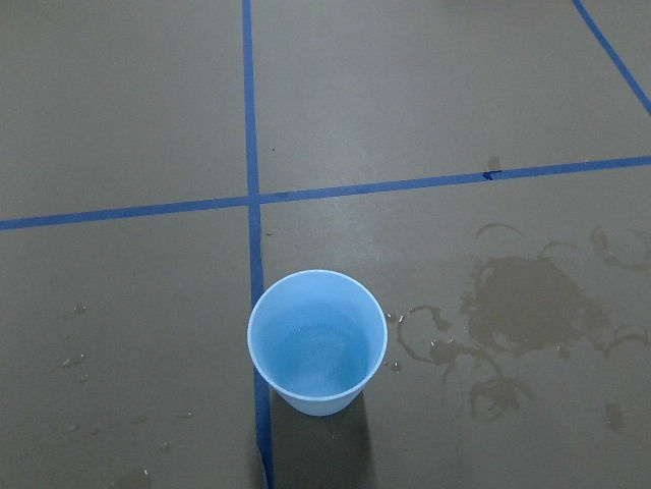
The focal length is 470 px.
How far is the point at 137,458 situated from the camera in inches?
11.86

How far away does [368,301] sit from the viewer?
27.0 centimetres

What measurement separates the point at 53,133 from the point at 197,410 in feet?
1.027

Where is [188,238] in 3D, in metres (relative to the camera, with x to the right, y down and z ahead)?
(-0.114, -0.003, 0.390)

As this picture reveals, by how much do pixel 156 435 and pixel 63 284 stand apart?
14.6 cm

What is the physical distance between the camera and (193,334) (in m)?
0.346

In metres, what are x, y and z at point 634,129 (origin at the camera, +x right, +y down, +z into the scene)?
(0.299, -0.110, 0.454)

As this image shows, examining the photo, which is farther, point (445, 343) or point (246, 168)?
point (246, 168)

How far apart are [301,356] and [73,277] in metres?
0.195

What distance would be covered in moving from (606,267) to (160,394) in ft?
1.156

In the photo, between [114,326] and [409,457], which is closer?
[409,457]

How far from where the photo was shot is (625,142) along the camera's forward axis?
445 millimetres

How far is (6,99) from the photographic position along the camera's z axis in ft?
1.575

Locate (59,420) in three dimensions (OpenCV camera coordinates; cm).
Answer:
(-17.9, 11.9, 31.4)

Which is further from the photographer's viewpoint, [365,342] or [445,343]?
[445,343]

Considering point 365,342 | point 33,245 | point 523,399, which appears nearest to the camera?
point 365,342

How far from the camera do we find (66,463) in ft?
0.984

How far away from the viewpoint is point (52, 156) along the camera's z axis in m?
0.439

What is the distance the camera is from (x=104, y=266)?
0.376 metres

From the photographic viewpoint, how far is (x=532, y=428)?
0.310 metres

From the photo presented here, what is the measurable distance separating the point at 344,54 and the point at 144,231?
288 millimetres

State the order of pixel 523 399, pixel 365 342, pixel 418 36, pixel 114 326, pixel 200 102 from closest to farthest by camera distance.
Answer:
pixel 365 342 → pixel 523 399 → pixel 114 326 → pixel 200 102 → pixel 418 36

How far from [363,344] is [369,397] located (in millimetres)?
44
